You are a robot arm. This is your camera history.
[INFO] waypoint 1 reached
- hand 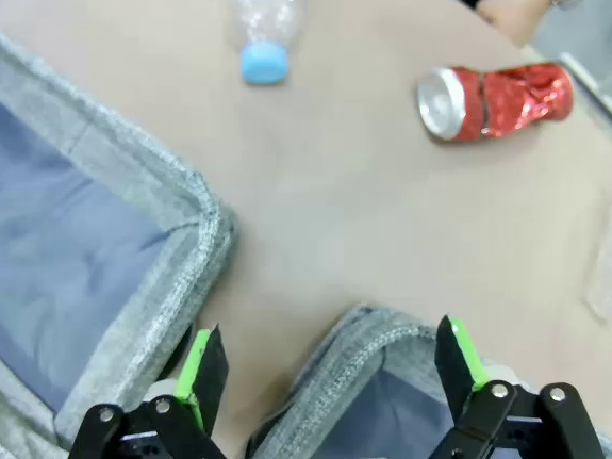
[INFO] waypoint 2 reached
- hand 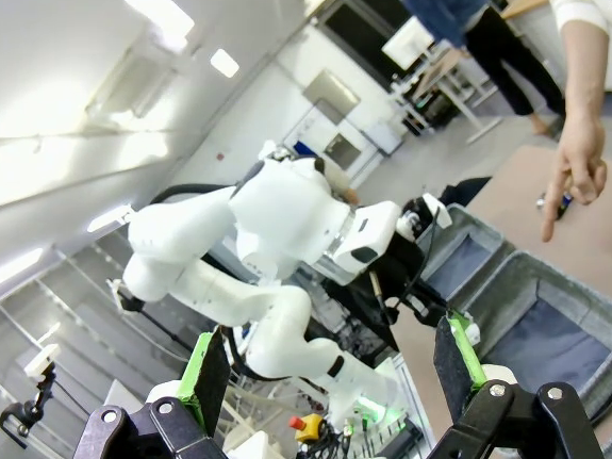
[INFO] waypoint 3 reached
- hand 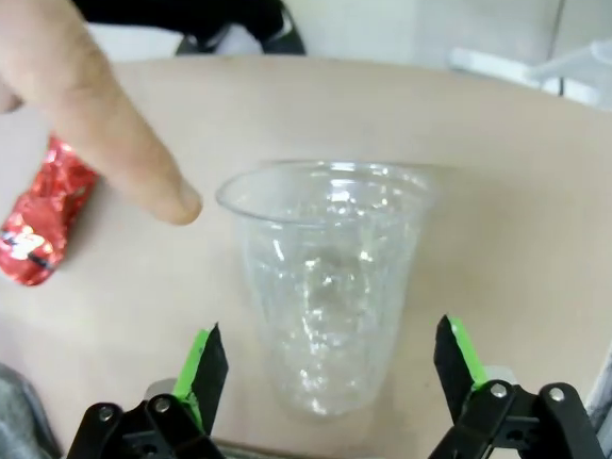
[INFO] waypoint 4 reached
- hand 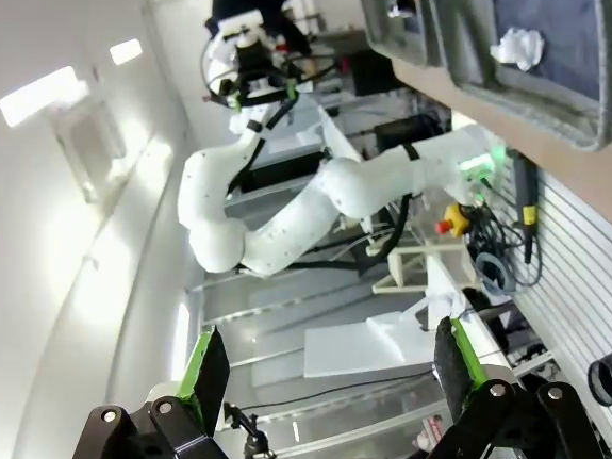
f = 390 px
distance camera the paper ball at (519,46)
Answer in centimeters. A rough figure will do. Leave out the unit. 37
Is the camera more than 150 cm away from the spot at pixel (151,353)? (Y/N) Y
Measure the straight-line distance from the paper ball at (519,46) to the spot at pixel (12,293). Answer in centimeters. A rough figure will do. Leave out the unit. 218
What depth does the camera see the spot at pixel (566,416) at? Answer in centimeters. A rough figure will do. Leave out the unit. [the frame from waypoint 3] 7
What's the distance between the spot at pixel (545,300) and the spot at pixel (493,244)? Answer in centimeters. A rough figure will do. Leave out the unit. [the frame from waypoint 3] 5
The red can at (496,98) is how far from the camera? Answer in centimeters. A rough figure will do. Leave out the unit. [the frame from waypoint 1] 24
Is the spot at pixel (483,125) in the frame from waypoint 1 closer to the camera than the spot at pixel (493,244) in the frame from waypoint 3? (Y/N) N
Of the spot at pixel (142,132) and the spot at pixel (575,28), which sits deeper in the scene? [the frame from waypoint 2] spot at pixel (142,132)
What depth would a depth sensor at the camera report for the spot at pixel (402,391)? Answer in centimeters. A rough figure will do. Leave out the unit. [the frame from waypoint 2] 91
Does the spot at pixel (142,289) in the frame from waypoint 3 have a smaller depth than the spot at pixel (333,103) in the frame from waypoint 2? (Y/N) Y
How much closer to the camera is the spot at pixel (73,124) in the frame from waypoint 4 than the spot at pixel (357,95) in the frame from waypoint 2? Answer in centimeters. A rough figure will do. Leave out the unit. 298
